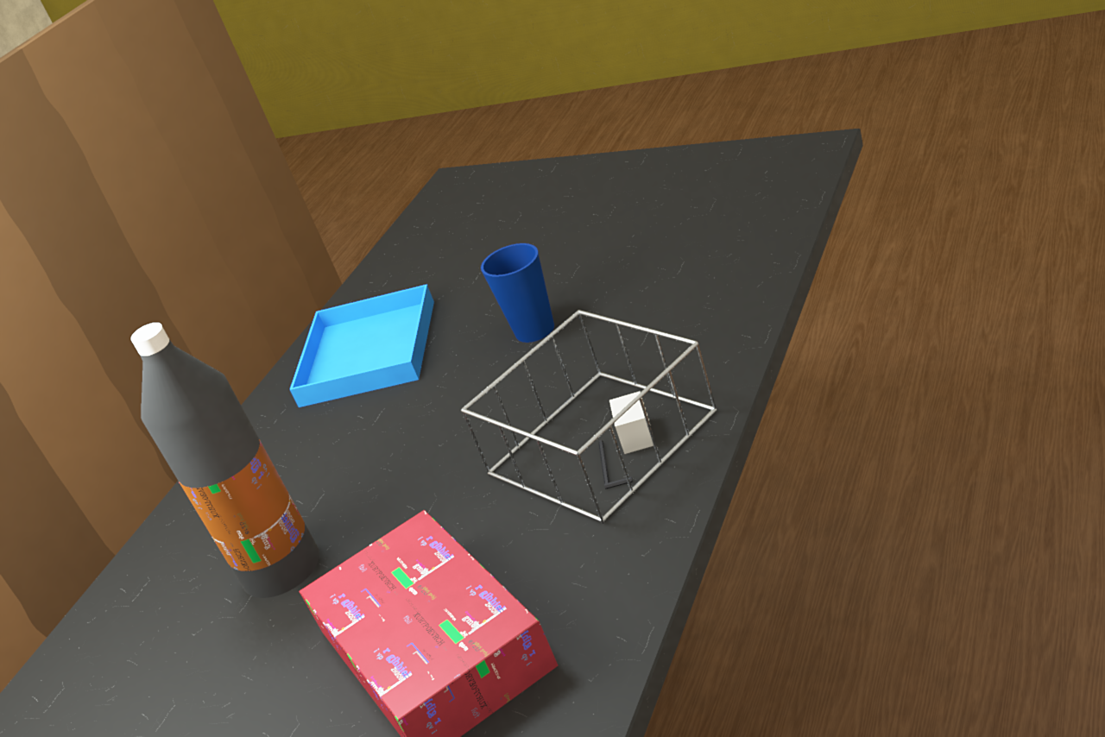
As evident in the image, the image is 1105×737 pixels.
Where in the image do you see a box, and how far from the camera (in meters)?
[429, 631], 1.108 meters

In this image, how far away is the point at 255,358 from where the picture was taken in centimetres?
213.0

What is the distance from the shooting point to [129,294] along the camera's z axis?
73.94 inches

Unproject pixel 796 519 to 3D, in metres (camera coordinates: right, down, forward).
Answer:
(0.432, 0.268, 2.227)

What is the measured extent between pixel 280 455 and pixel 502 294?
33.1 centimetres

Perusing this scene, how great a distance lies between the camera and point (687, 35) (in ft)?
12.763

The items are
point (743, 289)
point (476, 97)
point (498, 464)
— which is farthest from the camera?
point (476, 97)

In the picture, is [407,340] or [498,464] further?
[407,340]

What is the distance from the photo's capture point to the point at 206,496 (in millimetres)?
1229

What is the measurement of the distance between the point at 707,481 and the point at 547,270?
1.736ft

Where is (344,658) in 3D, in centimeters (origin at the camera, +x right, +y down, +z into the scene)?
(-19.2, 26.8, 116.5)

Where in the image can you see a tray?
(363, 346)

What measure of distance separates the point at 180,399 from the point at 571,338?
1.712 feet

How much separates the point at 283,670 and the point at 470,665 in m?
0.246

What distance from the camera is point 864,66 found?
3.644 metres

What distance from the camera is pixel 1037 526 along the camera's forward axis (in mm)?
2052

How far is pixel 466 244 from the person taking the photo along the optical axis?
1.825 meters

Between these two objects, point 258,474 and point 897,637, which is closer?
point 258,474

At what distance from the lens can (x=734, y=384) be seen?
1.369 metres
